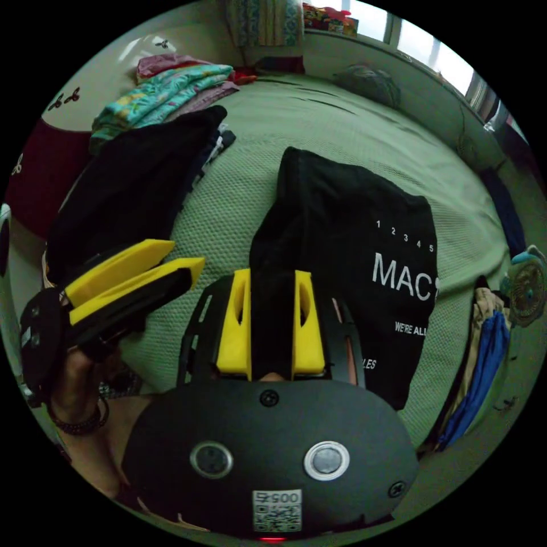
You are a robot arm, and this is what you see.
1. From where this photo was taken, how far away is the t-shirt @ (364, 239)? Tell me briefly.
About 18.3 centimetres.
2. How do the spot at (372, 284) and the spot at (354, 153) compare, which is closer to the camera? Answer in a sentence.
It looks like the spot at (372, 284) is nearer.
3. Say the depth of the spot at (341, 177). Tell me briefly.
18.6 centimetres.
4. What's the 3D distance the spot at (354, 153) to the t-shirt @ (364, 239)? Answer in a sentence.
It comes to 22.9 centimetres.
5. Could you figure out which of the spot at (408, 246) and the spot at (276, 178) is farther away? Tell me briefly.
Looks like the spot at (276, 178).
